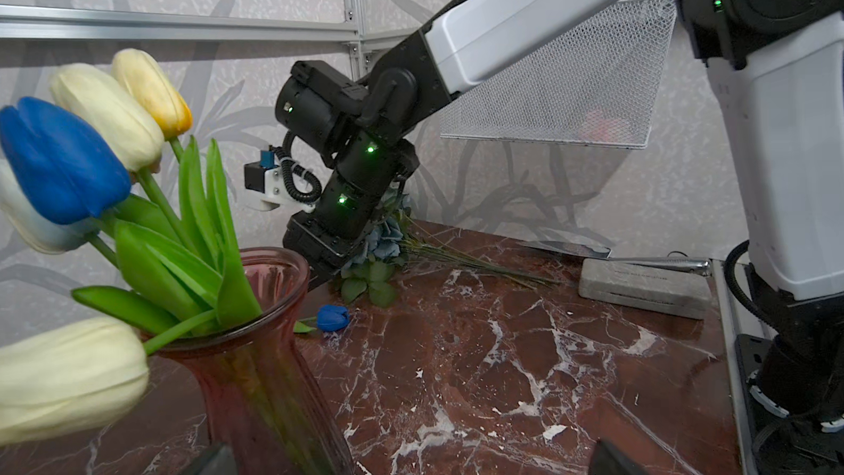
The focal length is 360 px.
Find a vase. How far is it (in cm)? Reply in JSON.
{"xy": [269, 416], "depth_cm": 22.6}
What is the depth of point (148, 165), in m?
0.169
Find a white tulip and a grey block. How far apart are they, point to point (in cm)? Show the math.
White tulip: at (59, 383), depth ≈ 10.5 cm
Grey block: at (645, 288), depth ≈ 51.1 cm
Offset in the image plane ≈ 43.8 cm
Depth offset = 51.1 - 10.5 = 40.6 cm
Total distance = √(offset in the image plane² + depth offset²) = √(43.8² + 40.6²) = 59.7 cm
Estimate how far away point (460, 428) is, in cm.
37.5
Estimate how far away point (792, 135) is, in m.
0.247
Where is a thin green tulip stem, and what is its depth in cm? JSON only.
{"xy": [145, 176], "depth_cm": 16.8}
